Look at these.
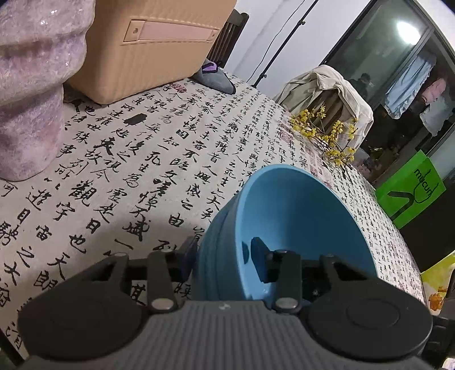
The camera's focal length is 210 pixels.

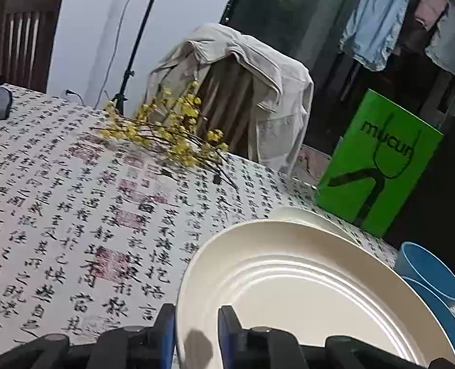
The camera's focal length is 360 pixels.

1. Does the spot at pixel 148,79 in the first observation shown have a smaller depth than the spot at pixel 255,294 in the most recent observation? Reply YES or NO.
NO.
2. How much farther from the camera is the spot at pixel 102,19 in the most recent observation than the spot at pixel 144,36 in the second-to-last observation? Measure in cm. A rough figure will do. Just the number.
148
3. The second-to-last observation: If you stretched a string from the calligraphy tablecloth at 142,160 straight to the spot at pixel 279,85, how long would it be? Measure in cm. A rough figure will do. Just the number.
176
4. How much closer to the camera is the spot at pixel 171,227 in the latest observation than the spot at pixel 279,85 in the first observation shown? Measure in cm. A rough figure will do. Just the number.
117
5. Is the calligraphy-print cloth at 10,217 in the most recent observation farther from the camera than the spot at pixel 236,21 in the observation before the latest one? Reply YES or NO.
NO.
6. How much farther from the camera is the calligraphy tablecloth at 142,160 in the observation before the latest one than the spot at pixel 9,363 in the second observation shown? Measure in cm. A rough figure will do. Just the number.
18
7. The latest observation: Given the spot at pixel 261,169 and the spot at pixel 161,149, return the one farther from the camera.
spot at pixel 261,169
